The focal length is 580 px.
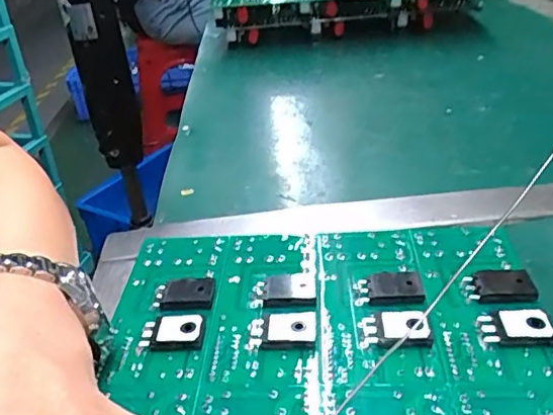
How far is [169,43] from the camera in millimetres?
2171

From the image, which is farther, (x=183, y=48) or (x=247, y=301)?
(x=183, y=48)

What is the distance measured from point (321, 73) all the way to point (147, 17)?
1.799 metres

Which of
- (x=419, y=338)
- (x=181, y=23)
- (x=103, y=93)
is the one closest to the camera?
(x=419, y=338)

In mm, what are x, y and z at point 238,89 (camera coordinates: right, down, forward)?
(-39, -119, 588)

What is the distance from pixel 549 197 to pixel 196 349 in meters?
0.227

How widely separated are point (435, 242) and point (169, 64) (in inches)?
84.84

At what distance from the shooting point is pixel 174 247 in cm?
29.2

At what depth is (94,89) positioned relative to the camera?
827 mm

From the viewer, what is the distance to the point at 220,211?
36.7 cm

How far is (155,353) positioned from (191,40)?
1.988 m

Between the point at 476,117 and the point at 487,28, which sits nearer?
the point at 476,117

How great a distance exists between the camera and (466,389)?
205 millimetres

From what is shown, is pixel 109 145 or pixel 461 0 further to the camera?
pixel 109 145

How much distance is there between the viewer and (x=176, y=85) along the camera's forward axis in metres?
2.824

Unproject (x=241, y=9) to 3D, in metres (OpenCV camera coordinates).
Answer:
(-0.040, -0.223, 0.652)

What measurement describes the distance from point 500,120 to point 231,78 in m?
0.284

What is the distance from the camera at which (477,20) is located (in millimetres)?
678

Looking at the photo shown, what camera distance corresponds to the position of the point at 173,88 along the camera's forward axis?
2.846 metres

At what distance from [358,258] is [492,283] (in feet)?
0.195

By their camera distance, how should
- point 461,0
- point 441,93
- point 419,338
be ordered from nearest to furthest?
point 419,338 → point 441,93 → point 461,0

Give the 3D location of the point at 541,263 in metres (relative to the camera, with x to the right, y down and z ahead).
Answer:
(0.132, 0.028, 0.296)

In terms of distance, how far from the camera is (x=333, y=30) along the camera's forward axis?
0.667 metres
